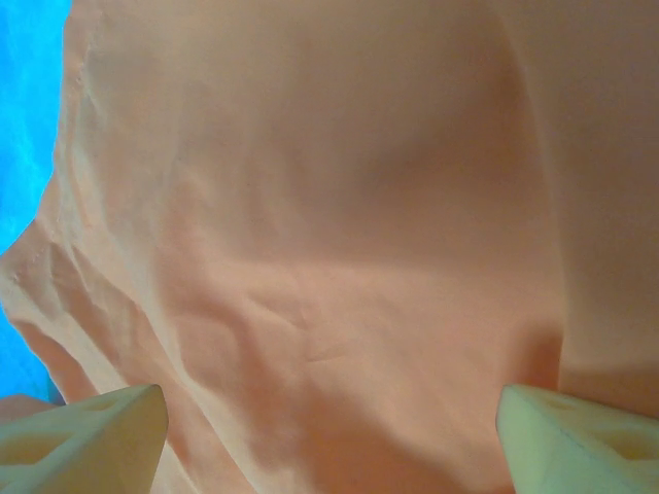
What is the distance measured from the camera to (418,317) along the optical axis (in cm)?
10.5

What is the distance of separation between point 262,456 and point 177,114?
0.124m

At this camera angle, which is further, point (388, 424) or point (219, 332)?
point (219, 332)

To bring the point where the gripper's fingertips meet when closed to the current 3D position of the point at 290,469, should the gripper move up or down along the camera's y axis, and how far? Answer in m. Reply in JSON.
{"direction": "down", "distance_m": 0.035}

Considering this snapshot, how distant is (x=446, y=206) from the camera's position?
0.091 meters

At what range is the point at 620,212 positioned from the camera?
0.240 ft

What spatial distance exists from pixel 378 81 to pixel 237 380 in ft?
0.341

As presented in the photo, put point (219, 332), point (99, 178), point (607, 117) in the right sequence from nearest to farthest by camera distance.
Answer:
point (607, 117)
point (219, 332)
point (99, 178)

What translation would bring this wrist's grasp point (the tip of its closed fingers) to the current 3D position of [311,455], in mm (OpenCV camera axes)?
(-6, 29, 33)

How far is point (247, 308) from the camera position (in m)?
0.134

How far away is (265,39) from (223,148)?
0.117ft

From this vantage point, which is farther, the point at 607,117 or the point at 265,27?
the point at 265,27

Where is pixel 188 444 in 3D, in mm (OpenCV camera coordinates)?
(-60, 82, 170)

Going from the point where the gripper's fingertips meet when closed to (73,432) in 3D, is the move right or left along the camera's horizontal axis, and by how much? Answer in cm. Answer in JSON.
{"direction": "left", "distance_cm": 4.4}

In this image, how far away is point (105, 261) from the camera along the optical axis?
0.626 feet

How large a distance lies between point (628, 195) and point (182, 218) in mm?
129

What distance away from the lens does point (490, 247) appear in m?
0.088

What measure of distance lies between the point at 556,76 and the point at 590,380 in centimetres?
5.9

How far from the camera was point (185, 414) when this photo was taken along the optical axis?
16.9 cm

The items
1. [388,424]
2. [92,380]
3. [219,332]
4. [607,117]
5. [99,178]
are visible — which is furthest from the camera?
[92,380]

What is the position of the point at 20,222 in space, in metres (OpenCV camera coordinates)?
(-0.204, -0.019, 0.264)

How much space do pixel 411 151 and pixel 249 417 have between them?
101 millimetres

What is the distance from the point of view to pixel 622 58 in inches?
2.84

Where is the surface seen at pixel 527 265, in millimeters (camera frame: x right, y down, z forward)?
(42, 3, 86)

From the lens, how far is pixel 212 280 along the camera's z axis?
0.463 feet

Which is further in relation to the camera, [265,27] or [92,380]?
[92,380]

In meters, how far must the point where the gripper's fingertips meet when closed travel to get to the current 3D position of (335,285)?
0.033
